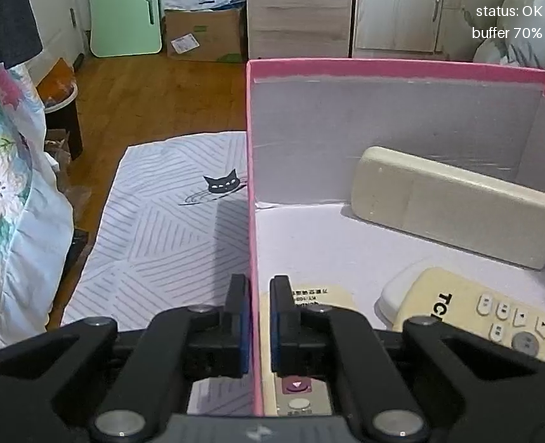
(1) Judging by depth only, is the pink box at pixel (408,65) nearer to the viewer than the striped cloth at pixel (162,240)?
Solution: yes
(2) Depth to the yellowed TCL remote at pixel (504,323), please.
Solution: approx. 21.5 centimeters
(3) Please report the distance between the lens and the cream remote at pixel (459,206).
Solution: approx. 27.6 centimeters
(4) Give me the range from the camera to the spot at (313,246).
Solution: approx. 29.9 centimeters
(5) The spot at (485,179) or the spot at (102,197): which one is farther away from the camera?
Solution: the spot at (102,197)
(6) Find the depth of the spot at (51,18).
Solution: approx. 179.6 centimeters
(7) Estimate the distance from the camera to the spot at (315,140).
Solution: approx. 29.1 centimeters
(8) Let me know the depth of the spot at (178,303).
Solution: approx. 26.6 centimeters
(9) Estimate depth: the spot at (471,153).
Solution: approx. 30.3 centimeters
